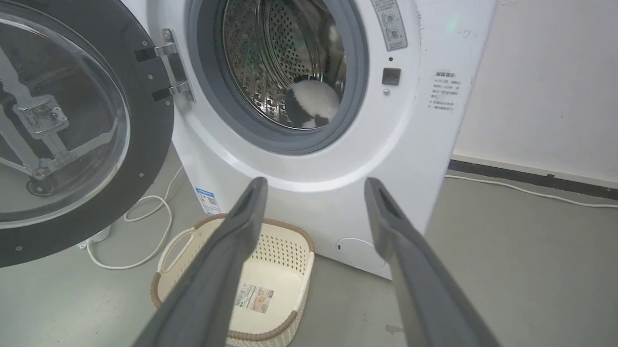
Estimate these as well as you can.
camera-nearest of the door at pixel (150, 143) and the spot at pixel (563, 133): door at pixel (150, 143)
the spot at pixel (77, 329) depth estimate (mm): 544
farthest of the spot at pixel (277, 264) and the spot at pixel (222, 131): spot at pixel (277, 264)
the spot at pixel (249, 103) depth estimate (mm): 570
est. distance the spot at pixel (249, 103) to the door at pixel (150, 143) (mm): 224
